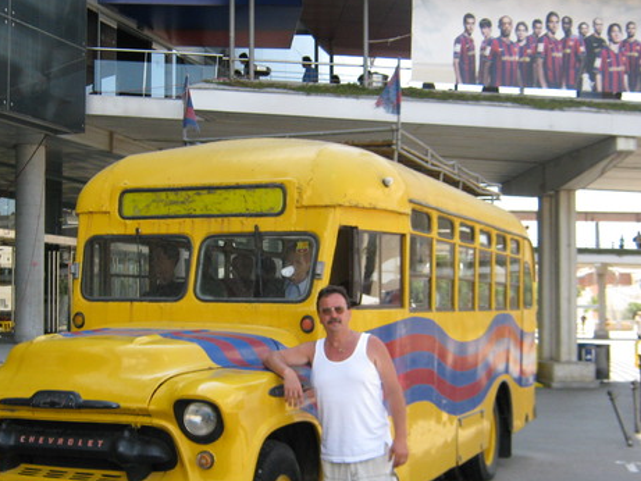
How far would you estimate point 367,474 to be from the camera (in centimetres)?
531

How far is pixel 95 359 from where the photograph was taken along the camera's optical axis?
16.7 feet

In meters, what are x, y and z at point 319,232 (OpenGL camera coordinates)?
(-0.01, 0.05, -6.17)

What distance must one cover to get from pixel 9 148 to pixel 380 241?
14.8m

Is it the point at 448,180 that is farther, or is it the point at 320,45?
the point at 320,45

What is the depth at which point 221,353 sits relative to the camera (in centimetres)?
543

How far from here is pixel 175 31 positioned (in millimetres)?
24185

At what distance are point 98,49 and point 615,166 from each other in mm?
11848

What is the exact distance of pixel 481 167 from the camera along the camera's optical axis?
2522 cm

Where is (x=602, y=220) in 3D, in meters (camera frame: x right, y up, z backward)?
(20.51, 1.44, -67.73)

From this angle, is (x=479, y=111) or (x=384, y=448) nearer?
(x=384, y=448)

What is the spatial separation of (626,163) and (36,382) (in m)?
20.9

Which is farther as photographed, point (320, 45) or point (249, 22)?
point (320, 45)

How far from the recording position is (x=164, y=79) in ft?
62.5

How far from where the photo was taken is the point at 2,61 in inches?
627

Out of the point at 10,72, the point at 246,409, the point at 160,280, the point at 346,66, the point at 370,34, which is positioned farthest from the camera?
the point at 370,34

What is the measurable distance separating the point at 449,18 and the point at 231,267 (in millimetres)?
15662

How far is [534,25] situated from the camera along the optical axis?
21025 millimetres

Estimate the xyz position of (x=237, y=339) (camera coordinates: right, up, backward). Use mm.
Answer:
(-522, -623, -5704)

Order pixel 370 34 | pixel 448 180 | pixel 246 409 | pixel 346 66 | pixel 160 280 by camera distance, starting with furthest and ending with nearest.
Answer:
1. pixel 370 34
2. pixel 346 66
3. pixel 448 180
4. pixel 160 280
5. pixel 246 409

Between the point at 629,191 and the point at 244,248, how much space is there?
24528 millimetres

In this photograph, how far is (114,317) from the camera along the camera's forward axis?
667cm

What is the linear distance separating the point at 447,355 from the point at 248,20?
636 inches
